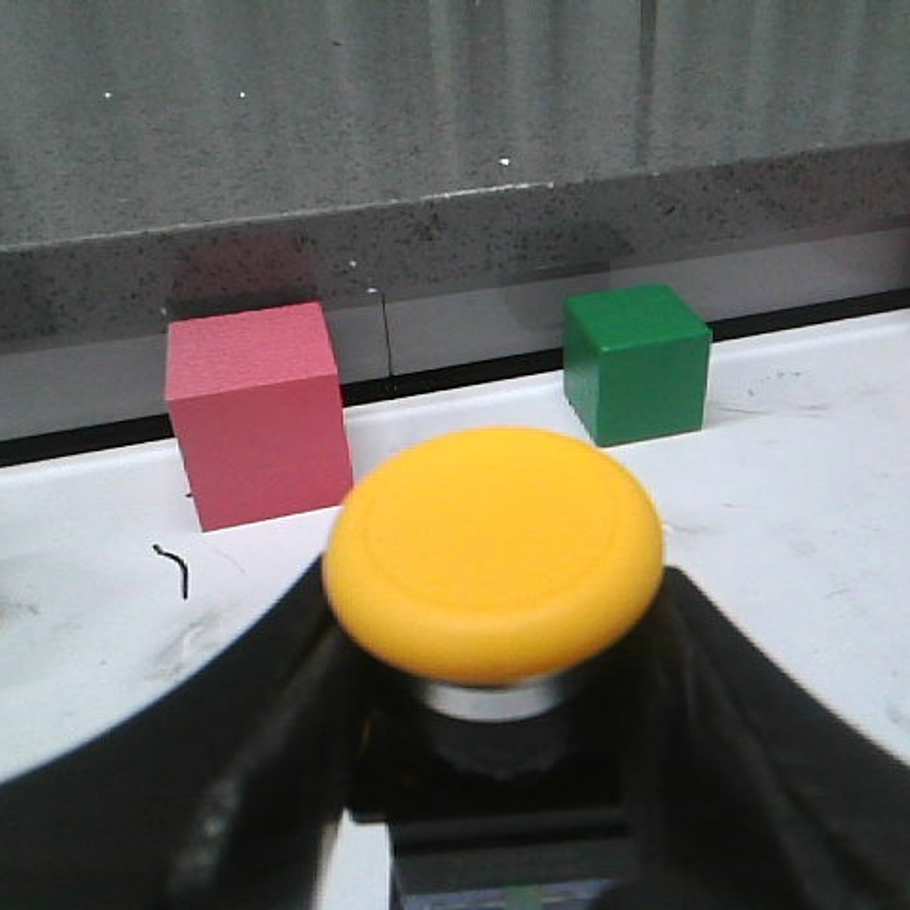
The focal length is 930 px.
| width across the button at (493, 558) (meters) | 0.04 |
